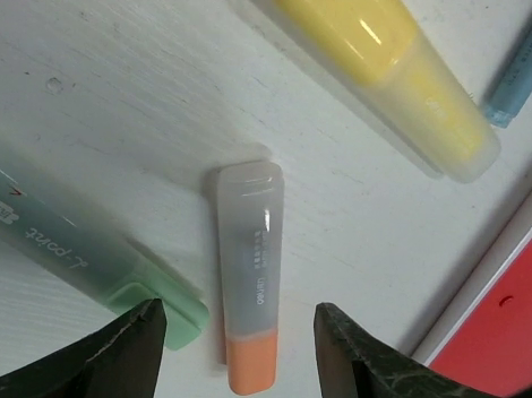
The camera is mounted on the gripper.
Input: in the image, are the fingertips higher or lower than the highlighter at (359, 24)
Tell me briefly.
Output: The fingertips are lower in the image.
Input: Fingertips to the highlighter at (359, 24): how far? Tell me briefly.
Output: Around 0.092 m, I'd say.
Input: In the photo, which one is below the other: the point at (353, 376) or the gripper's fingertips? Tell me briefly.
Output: The point at (353, 376) appears below the gripper's fingertips in the photo.
